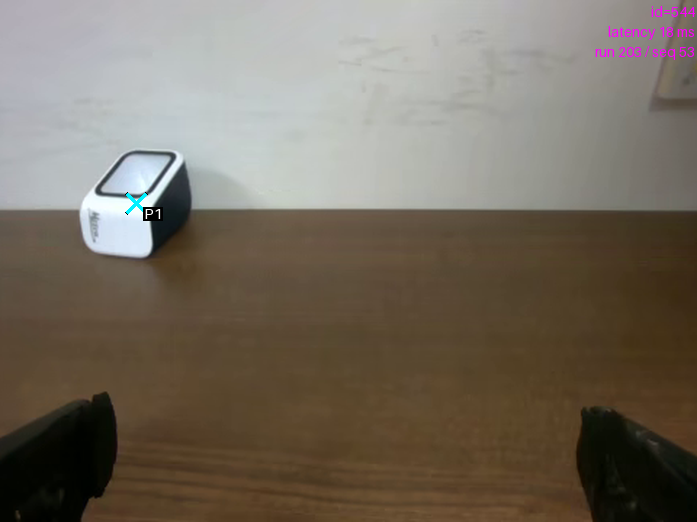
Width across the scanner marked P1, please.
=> approximately 5.0 inches
